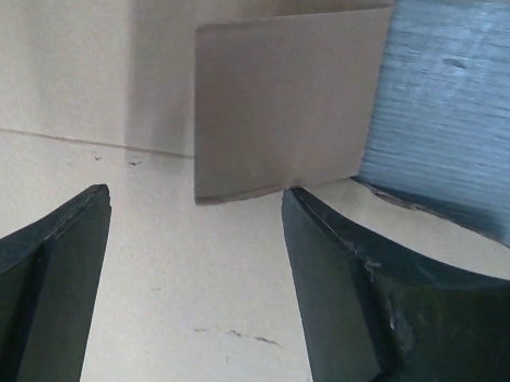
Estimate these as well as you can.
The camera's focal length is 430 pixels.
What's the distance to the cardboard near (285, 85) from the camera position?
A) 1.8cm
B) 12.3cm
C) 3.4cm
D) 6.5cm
B)
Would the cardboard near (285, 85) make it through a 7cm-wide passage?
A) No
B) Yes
B)
